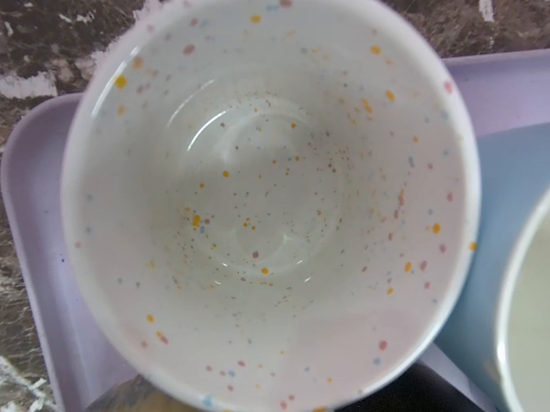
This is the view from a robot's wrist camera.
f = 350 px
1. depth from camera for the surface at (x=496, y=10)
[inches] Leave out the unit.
6.8
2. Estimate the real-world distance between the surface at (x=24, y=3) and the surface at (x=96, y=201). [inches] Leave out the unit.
5.1
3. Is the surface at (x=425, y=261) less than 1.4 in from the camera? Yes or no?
No.
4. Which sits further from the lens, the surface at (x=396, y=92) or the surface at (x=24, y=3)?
surface at (x=24, y=3)
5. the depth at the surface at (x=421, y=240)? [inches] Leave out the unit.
3.6
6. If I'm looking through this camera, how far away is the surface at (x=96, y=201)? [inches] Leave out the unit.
2.9
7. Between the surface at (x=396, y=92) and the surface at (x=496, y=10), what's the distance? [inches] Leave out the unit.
5.2
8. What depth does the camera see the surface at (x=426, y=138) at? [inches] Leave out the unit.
3.4
